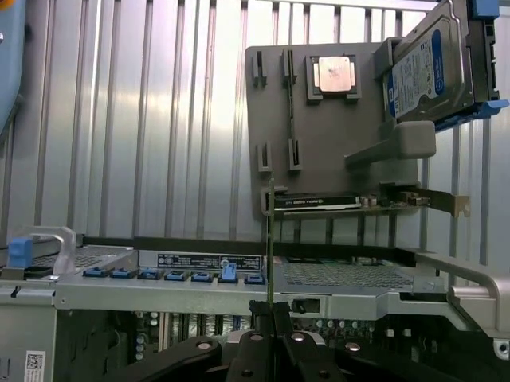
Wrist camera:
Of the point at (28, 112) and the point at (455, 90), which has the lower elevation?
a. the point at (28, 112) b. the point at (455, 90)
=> a. the point at (28, 112)
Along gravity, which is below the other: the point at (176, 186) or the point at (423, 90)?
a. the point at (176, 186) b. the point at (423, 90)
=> a. the point at (176, 186)
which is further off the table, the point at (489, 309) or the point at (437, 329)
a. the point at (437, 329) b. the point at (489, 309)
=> b. the point at (489, 309)
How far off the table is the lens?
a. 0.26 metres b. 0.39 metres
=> b. 0.39 metres
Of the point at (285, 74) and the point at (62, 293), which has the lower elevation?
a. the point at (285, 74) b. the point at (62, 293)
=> a. the point at (285, 74)
